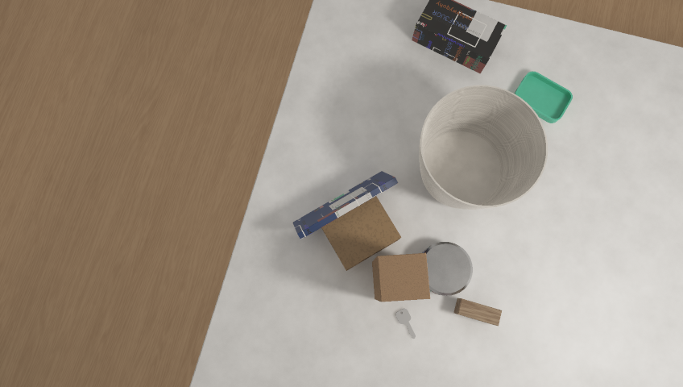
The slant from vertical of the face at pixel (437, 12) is 90 degrees.
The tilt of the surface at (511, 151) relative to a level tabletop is 80 degrees.
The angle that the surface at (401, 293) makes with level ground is 0 degrees.
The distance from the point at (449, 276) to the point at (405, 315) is 10 centimetres.
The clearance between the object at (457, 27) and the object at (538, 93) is 7 centimetres.
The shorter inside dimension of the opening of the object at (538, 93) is 6 centimetres.
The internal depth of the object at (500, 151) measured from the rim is 14 centimetres.
